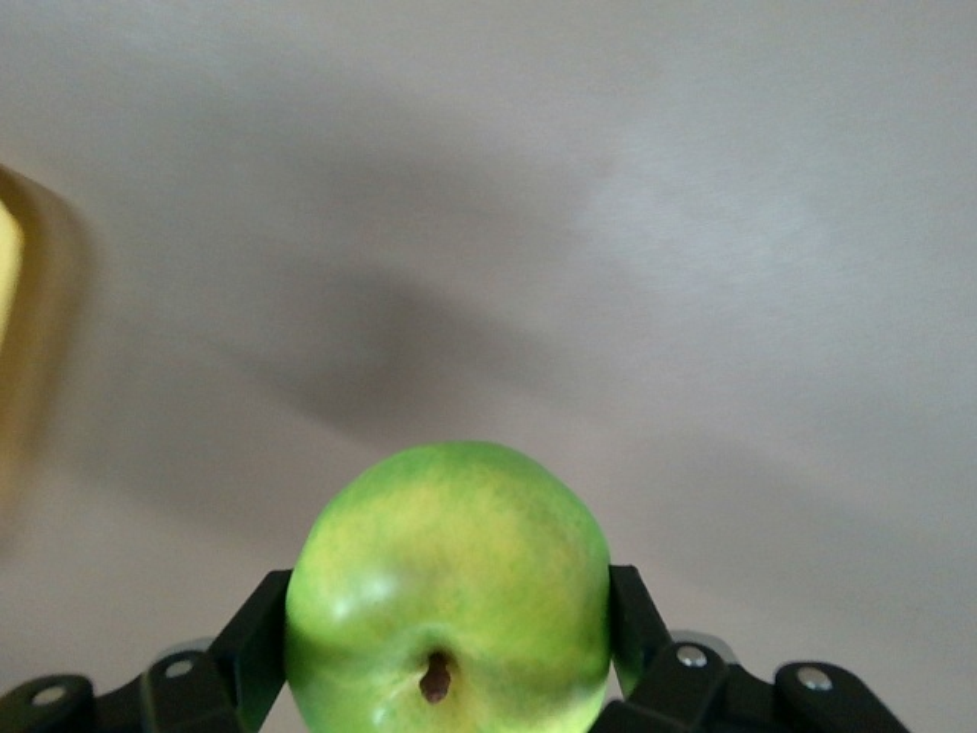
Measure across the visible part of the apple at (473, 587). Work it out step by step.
Actual size ≈ 7.4 cm
Opposite edges: (289, 587), (606, 587)
Size in the image = 606 - 289 = 317 px
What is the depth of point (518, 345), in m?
0.308
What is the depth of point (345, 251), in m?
0.302
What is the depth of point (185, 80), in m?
0.285
